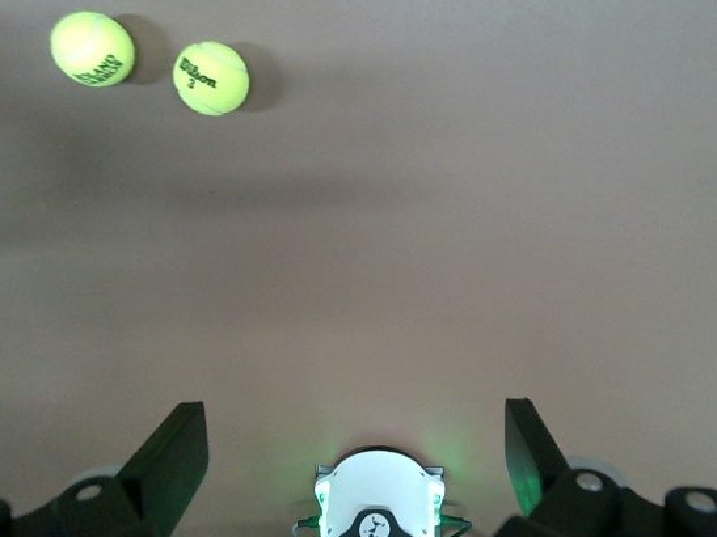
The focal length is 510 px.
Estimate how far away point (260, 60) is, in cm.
51.5
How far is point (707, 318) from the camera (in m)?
0.628
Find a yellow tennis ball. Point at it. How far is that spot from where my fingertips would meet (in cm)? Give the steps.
Where the fingertips would meet: at (356, 409), depth ≈ 16.4 cm
Yellow tennis ball: at (93, 51), depth ≈ 45.6 cm
Ahead = object depth - fingertip depth = 45.6 - 16.4 = 29.2 cm
Right of the fingertips ≈ -25.8 cm
Down from the fingertips ≈ -21.7 cm
Straight-line distance = √(ahead² + right² + down²) = √(29.2² + (-25.8)² + (-21.7)²) = 44.6 cm
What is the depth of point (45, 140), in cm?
55.0
